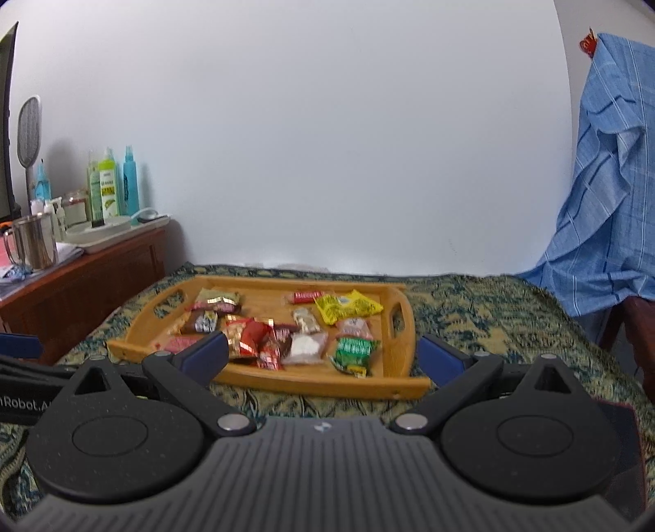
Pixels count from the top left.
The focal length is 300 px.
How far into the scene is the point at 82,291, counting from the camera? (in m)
It's roughly 0.415 m from the lens.
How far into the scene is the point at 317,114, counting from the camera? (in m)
It's roughly 0.613 m from the lens.
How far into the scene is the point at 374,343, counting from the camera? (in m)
It's roughly 0.312 m from the lens.
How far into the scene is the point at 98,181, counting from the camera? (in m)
It's roughly 0.639 m from the lens.
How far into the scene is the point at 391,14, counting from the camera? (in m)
It's roughly 0.512 m from the lens.
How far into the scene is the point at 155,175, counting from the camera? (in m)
It's roughly 0.705 m from the lens.
